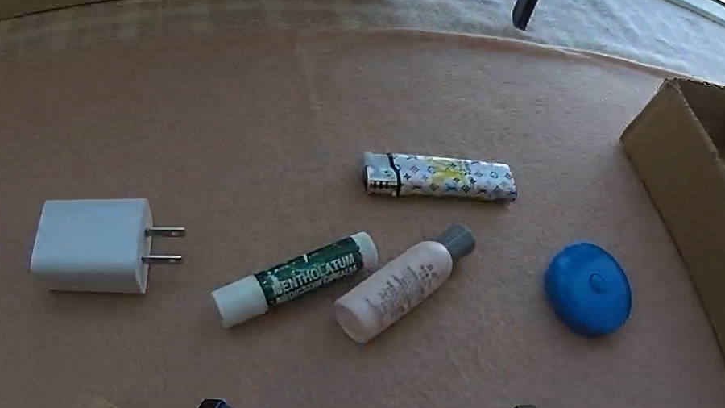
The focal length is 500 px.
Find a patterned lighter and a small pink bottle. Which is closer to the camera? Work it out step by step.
Patterned lighter: pixel (388, 172), depth ≈ 23.3 cm
Small pink bottle: pixel (401, 285), depth ≈ 19.8 cm
Compare the depths: 19.8 < 23.3
Closer to the camera: small pink bottle
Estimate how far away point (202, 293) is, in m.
0.196
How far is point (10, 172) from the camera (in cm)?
19.6
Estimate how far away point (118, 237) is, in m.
0.174
